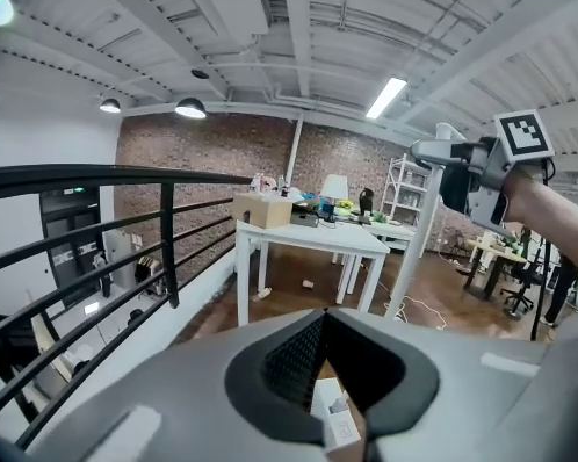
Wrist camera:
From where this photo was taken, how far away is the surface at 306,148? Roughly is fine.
Approximately 3.5 m
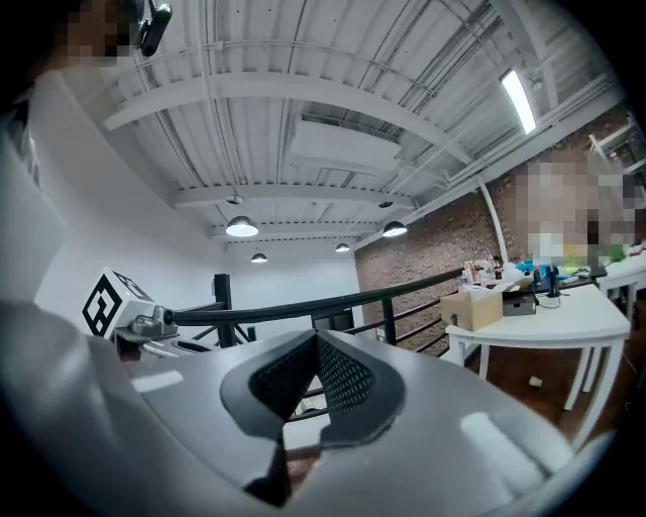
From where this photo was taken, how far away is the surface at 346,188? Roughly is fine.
Approximately 3.1 m
